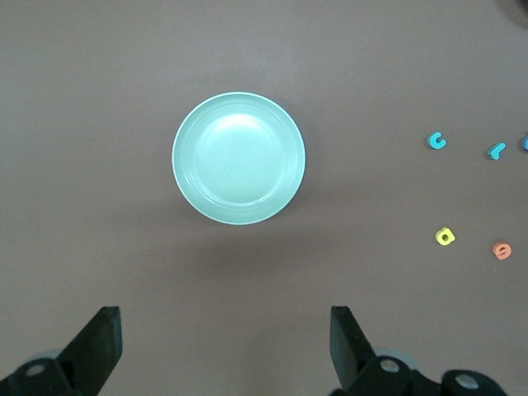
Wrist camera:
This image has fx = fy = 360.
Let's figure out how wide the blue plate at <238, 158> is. About 197 mm.
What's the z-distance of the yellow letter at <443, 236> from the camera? That's 571 mm.
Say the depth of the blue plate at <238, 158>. 548 mm or so.
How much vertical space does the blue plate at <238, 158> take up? It stands 20 mm high.
